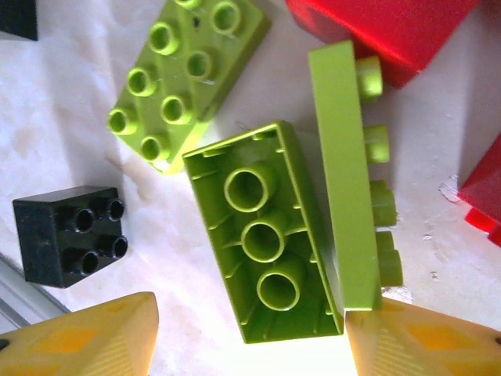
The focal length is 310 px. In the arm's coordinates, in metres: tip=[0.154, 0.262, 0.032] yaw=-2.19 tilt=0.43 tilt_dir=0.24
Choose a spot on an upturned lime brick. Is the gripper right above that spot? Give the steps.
Upturned lime brick: pixel (266, 235)
Where the gripper would land: (261, 293)
Offset right in the picture ≈ -0.001 m
Offset up in the picture ≈ 0.017 m
Picture right, in the arm's axes = (cos(yaw), sin(yaw)) = (cos(-2.19), sin(-2.19)) = (-0.580, -0.814)
Picture up, in the arm's axes = (-sin(yaw), cos(yaw)) = (0.814, -0.580)
Move = offset right * picture right + offset up * picture up = -0.001 * (-0.580, -0.814) + 0.017 * (0.814, -0.580) = (0.014, -0.009) m
Target = tip + move = (0.154, 0.262) + (0.014, -0.009) = (0.168, 0.253) m
Distance to move = sqrt(0.014^2 + (-0.009)^2) = 0.017 m
Lined up (within 0.02 m)? 0.017 < 0.02, so yes
